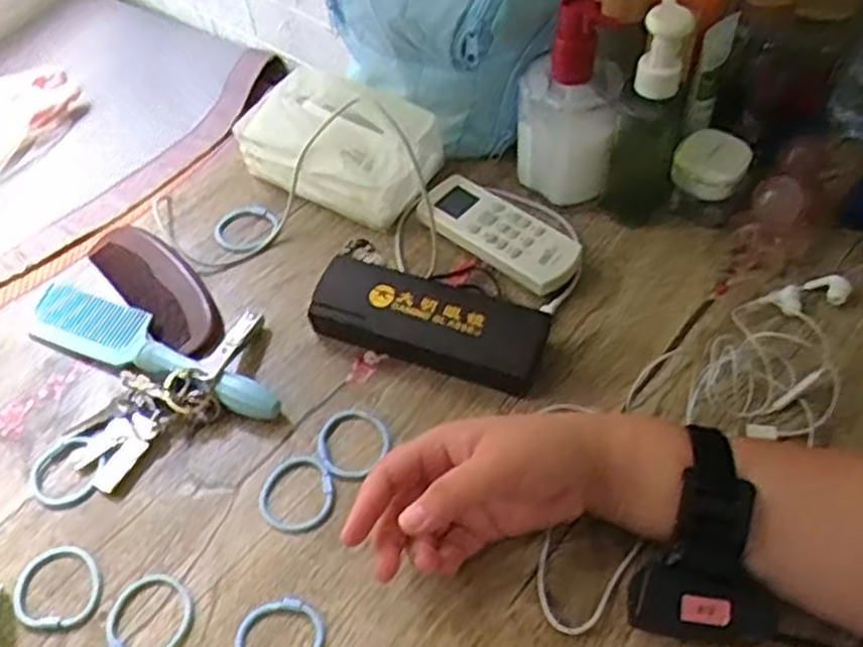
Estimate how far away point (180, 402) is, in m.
0.525
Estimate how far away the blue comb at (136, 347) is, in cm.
55.9
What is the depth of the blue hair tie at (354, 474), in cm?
51.7
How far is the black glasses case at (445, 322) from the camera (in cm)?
55.0
